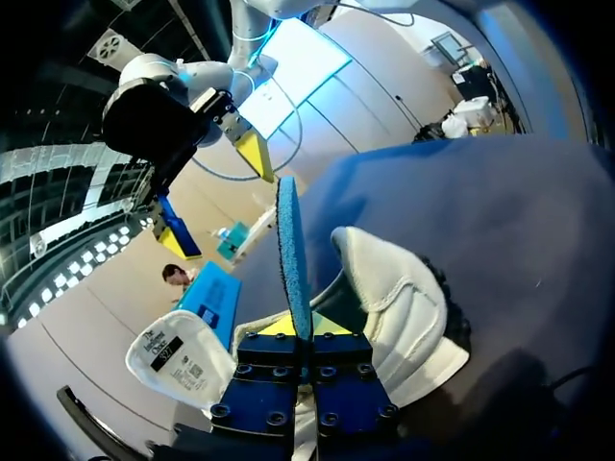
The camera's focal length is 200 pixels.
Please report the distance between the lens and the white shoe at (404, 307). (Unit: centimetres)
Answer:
8 cm.
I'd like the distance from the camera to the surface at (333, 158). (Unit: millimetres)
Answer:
2037 mm.
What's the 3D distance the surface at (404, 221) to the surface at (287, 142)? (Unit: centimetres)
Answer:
196 cm.
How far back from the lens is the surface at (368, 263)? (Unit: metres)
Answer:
0.09 m.
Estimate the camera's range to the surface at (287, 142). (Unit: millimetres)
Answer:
1954 mm.
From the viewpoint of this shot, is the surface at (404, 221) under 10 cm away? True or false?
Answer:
False.
